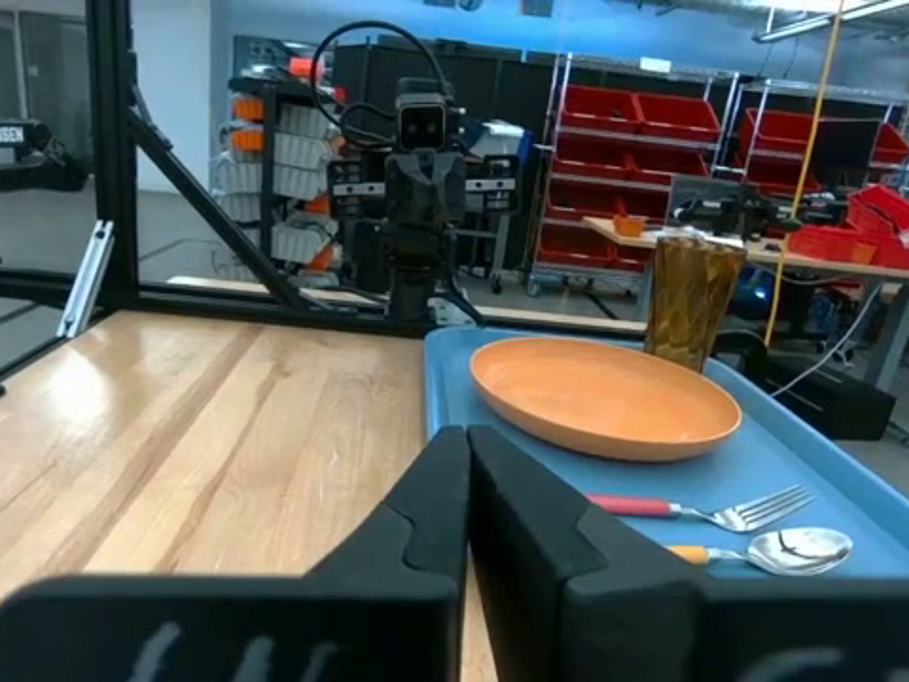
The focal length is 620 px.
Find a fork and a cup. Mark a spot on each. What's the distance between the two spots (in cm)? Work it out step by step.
Fork: at (699, 510), depth ≈ 44.6 cm
Cup: at (690, 294), depth ≈ 63.5 cm
Difference across the image ≈ 19.1 cm
Depth difference = 63.5 - 44.6 = 18.9 cm
Straight-line distance = √(difference across the image² + depth difference²) = √(19.1² + 18.9²) = 26.9 cm
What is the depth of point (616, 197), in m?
3.95
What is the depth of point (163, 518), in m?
0.38
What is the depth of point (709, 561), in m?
0.39
